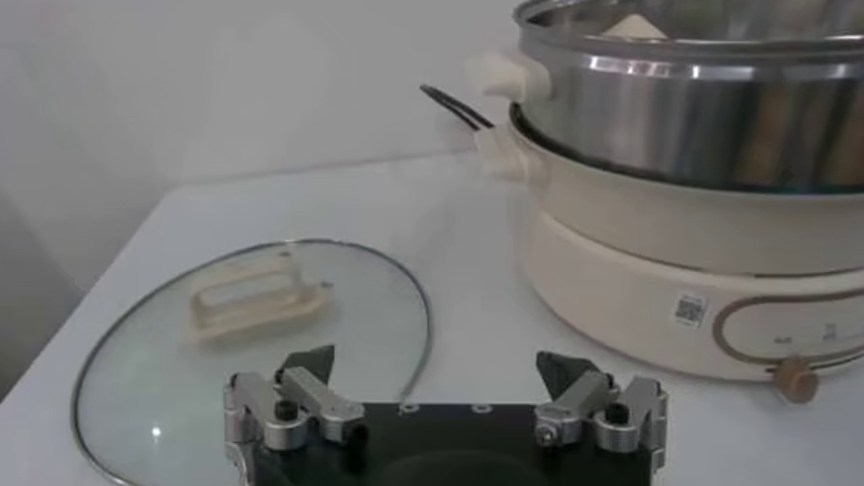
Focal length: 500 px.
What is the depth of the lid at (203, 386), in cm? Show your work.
Real size ≈ 27.3 cm
Endpoints: (85, 454), (406, 271)
Apparent size = √((406 − 85)² + (454 − 271)²) = 369 px
Distance from the camera = focal length × real size ÷ apparent size = 500 × 27.3 ÷ 369 = 37.0 cm
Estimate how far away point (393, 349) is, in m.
0.382
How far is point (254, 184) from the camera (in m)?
0.674
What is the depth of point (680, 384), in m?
0.335
